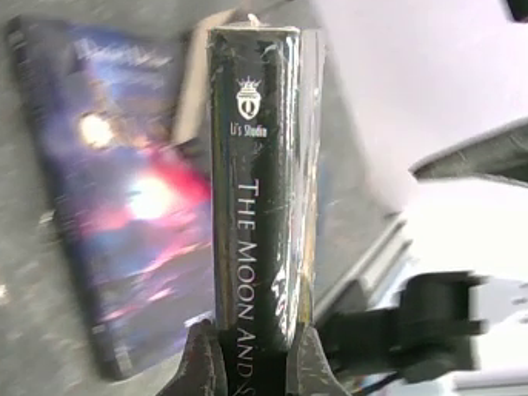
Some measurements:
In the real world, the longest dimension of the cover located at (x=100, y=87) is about 21.4 cm.
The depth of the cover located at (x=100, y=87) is 37.4 cm.
